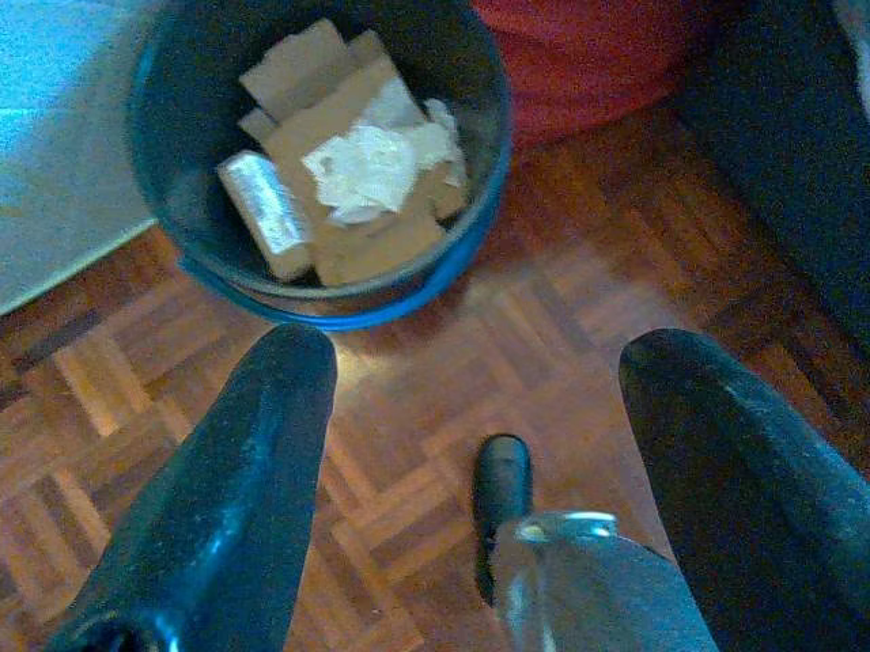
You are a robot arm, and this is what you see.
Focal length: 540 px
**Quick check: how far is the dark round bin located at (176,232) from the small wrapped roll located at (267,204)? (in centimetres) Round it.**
12 centimetres.

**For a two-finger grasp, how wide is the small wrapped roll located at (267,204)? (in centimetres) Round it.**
5 centimetres.

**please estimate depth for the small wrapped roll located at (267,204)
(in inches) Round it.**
20 inches.

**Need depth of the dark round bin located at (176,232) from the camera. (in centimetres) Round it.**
41 centimetres.

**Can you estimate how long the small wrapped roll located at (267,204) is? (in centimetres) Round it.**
13 centimetres.

